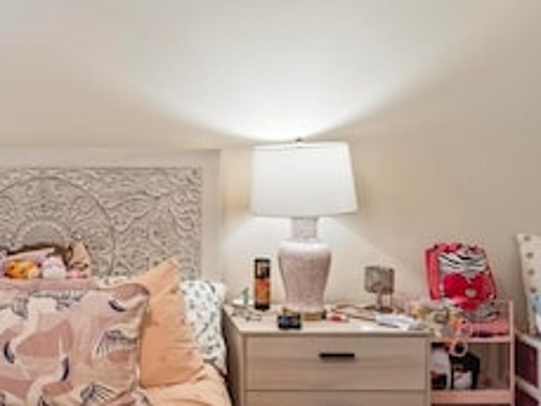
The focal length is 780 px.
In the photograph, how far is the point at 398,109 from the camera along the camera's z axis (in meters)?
3.42

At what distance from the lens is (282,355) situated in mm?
2911

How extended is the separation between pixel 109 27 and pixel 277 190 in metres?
0.97

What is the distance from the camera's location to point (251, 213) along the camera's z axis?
3253mm

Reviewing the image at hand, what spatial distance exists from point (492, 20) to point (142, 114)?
5.00ft

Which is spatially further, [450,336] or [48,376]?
[450,336]

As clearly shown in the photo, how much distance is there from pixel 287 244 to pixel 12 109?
1237 mm

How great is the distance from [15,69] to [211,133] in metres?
0.86

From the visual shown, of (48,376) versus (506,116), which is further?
(506,116)

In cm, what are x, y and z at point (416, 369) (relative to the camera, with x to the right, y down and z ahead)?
(50, 58, 301)

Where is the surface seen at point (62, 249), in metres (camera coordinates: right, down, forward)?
(-0.83, 0.19, 3.07)

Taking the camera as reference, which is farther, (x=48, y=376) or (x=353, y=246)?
(x=353, y=246)

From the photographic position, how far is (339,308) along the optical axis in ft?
10.9

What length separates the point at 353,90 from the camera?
133 inches

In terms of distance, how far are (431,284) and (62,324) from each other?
5.39ft

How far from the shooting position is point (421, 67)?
11.2ft

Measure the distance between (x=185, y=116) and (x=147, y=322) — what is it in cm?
95

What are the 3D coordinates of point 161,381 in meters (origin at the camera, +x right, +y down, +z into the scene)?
(-0.37, 0.59, 2.65)

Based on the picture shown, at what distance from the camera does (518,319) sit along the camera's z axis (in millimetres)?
3608

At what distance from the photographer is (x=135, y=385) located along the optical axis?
2484 millimetres

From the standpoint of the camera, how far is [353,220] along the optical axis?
343 cm
